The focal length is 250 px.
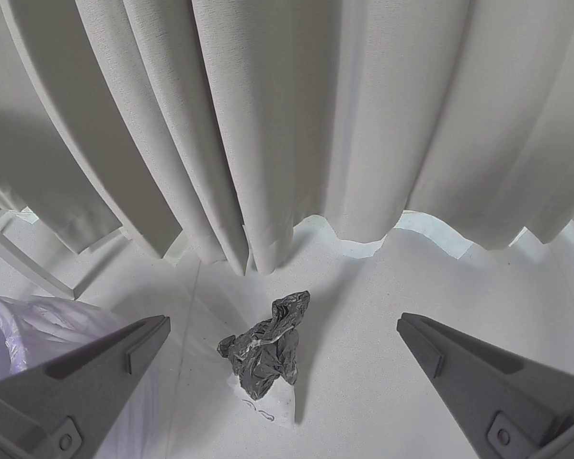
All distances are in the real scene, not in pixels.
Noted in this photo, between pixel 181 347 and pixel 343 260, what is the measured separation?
316 millimetres

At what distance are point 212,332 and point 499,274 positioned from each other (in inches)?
21.04

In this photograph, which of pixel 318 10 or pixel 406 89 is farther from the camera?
pixel 406 89

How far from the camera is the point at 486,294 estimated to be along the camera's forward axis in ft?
1.236

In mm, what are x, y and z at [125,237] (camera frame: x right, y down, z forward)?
(-360, 26, 497)

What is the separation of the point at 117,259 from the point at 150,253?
11.9 centimetres

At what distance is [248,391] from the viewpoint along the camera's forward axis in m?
0.232

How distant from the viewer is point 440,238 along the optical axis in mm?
450

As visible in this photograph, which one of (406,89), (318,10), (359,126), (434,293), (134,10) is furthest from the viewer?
(434,293)

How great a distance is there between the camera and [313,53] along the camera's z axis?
22.1 centimetres

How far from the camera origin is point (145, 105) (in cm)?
18.6

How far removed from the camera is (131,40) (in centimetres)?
14.2

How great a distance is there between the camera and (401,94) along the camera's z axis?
22.2 centimetres

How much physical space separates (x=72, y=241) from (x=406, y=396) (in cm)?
66.4

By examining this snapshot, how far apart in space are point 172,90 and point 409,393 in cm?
46.3

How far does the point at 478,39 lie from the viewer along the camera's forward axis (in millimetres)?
180

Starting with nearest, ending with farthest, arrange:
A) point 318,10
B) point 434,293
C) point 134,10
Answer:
point 134,10 < point 318,10 < point 434,293

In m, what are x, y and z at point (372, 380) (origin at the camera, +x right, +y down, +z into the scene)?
(0.124, 0.223, 0.330)

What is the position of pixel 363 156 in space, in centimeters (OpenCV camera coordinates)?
(9.5, -8.8, 29.1)

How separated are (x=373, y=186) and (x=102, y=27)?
13.65 inches

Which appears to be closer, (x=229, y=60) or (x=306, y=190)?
(x=229, y=60)

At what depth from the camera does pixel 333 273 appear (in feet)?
1.429

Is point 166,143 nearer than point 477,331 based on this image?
Yes
